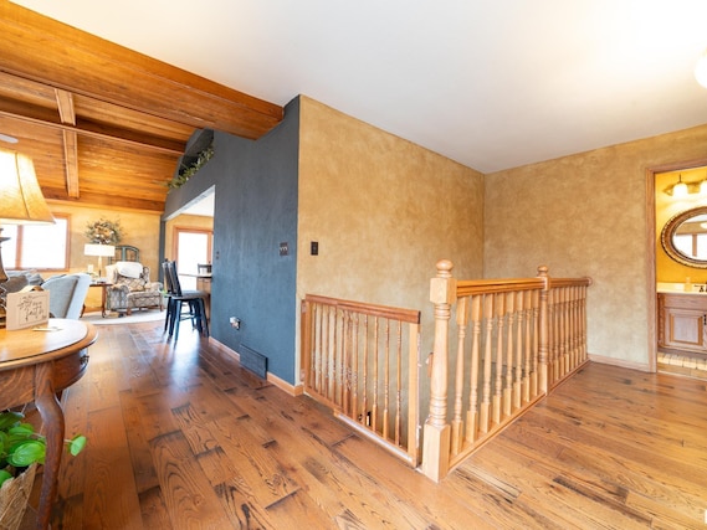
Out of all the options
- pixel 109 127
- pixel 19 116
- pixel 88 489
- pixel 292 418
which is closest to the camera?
pixel 88 489

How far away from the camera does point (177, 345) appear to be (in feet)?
13.2

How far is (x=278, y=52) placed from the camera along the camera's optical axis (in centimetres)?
209

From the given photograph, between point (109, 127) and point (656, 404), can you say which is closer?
point (656, 404)

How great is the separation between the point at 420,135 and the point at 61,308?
3.92 metres

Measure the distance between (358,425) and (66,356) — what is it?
151 centimetres

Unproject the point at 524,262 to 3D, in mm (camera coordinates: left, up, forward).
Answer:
(-2286, 34, 4017)

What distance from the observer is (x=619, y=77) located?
2155mm

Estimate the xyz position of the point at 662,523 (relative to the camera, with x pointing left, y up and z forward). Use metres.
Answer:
(-1.28, -1.07, 1.22)

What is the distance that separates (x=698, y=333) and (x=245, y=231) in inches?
207

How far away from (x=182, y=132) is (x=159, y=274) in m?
4.09

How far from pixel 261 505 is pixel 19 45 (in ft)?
9.21

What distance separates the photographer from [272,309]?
9.28 feet

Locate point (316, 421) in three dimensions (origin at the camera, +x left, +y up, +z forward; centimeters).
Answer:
(24, -105, 209)

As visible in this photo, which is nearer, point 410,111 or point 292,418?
point 292,418

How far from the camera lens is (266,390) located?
261 centimetres

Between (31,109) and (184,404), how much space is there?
16.7ft

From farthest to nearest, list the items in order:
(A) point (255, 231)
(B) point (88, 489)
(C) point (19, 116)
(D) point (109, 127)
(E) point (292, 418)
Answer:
(D) point (109, 127)
(C) point (19, 116)
(A) point (255, 231)
(E) point (292, 418)
(B) point (88, 489)

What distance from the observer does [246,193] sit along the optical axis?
3406 mm

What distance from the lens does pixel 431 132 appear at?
3216mm

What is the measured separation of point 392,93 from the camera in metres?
2.51

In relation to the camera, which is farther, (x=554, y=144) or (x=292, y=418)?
(x=554, y=144)

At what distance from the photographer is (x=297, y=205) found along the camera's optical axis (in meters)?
2.54
